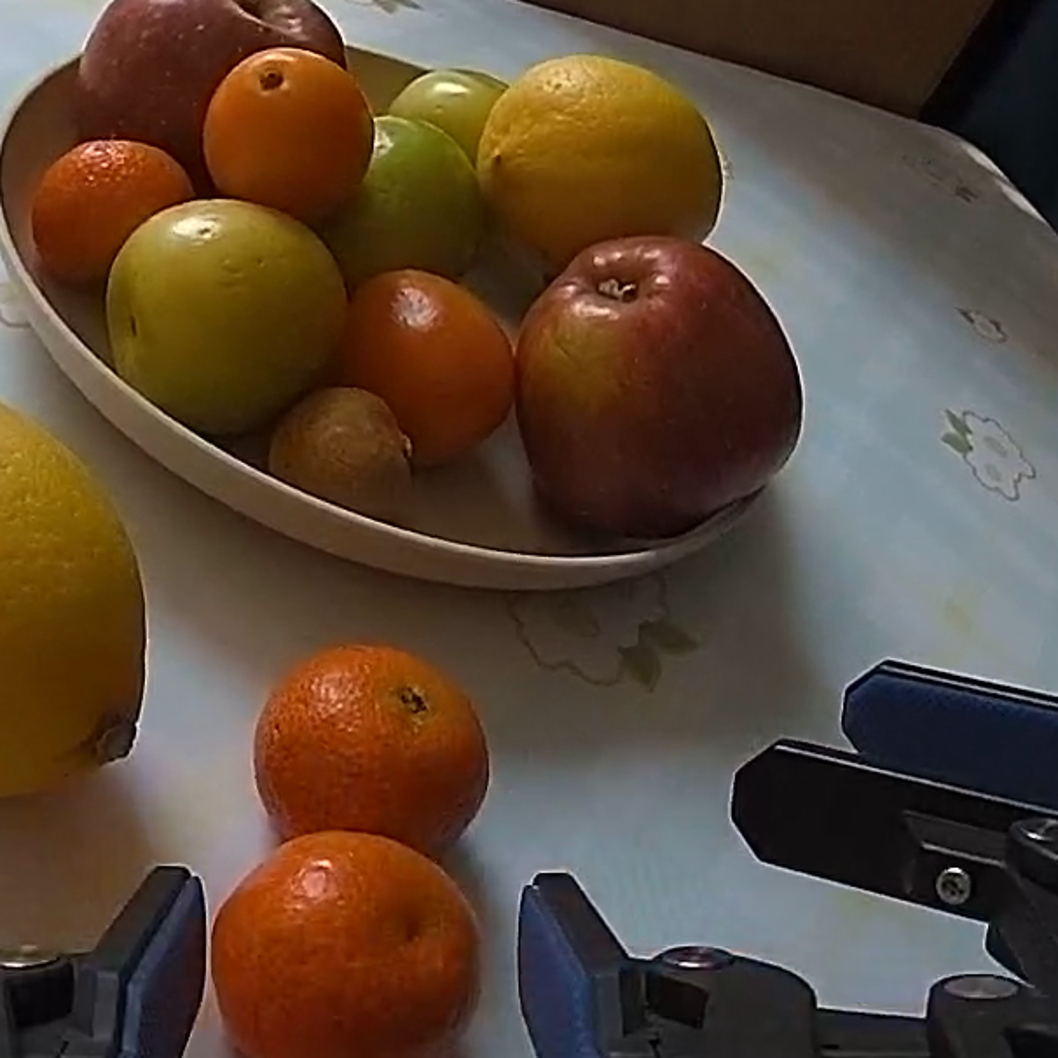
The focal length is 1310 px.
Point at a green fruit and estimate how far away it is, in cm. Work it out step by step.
Location: (227, 304)
Endpoints: (128, 239), (315, 380)
Apparent span = √((315 − 128)² + (380 − 239)²) = 234 px
Physical span ≈ 4.5 cm
Distance from the camera = focal length × physical span ÷ apparent span = 1310 × 4.5 ÷ 234 = 25.2 cm
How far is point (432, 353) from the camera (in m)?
0.26
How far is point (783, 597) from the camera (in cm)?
30.8
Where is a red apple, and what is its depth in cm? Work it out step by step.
Location: (655, 367)
Endpoints: (659, 236), (659, 536)
Apparent span = 536 − 236 = 300 px
Physical span ≈ 6.3 cm
Distance from the camera = focal length × physical span ÷ apparent span = 1310 × 6.3 ÷ 300 = 27.5 cm
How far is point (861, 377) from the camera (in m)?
0.40
